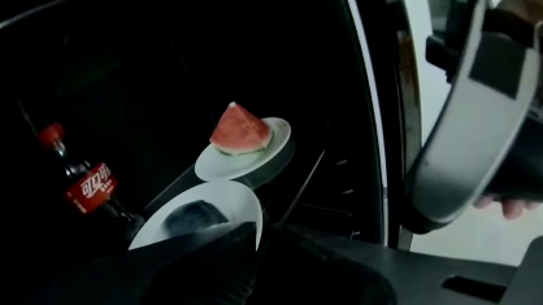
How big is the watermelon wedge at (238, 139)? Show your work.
Physical size ≈ 6.4 cm
Edges: (230, 154), (254, 114)
Size in pixels = √((254 - 230)² + (154 - 114)²) = 47 px
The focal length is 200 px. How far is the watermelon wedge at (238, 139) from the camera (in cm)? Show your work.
Distance = focal length · physical size / size in pixels = 200 · 6.4 / 47 = 27.2 cm
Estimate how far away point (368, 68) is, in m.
0.231
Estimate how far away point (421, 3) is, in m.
0.167
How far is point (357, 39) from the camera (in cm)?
21.5
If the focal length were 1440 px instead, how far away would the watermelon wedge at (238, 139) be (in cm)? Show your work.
Distance = focal length · physical size / size in pixels = 1440 · 6.4 / 47 = 196.1 cm
